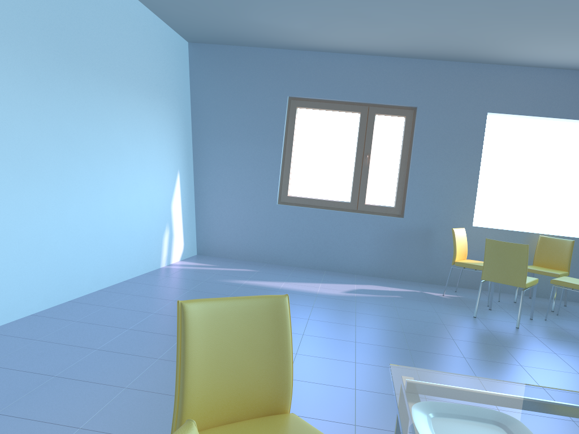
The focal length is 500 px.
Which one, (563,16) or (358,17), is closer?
(563,16)

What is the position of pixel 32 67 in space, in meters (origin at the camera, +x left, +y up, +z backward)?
(1.56, 0.91, -3.04)

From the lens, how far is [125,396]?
2.24 meters

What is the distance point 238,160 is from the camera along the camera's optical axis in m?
5.92

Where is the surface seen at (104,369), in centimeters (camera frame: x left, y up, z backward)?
(92, -76, -249)

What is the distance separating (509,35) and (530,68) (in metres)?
1.16

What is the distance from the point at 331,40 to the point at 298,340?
330 centimetres

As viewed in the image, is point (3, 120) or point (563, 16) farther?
point (563, 16)

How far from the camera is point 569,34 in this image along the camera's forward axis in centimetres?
427

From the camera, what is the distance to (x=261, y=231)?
19.5 feet

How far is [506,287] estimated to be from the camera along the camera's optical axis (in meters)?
5.62

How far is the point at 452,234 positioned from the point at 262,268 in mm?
2175

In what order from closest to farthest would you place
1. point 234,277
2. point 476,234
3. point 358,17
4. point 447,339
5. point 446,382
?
point 446,382 → point 447,339 → point 358,17 → point 234,277 → point 476,234

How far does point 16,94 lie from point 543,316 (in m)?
4.62

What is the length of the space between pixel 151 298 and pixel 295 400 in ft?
6.20

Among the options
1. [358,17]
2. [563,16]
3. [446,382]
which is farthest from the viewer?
[358,17]

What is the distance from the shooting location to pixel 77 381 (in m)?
2.34

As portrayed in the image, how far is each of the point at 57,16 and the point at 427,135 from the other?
12.7ft

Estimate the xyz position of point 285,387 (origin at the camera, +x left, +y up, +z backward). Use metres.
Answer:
(0.01, -0.49, -1.43)

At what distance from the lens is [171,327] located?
10.7ft

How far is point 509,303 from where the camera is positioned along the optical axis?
16.8 feet

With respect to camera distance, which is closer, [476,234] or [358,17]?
[358,17]

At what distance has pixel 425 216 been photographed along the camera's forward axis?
224 inches
